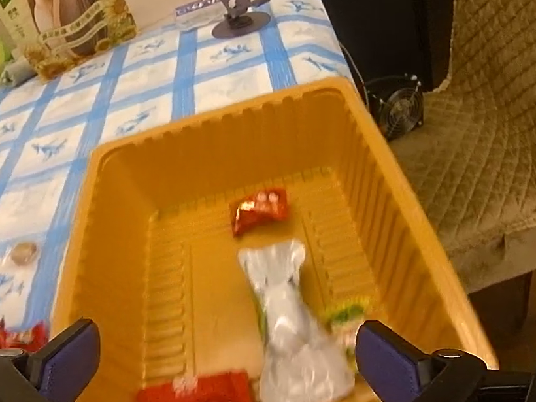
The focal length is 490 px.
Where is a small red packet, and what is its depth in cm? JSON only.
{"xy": [259, 210], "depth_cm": 35.7}
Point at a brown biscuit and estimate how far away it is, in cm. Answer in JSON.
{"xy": [24, 253], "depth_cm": 42.1}
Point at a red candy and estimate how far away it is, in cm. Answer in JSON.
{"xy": [1, 335], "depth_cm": 34.8}
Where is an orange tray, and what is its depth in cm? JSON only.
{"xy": [99, 216], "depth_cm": 34.8}
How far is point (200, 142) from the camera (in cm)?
38.8
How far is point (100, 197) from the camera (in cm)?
36.0
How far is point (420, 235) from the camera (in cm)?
23.5
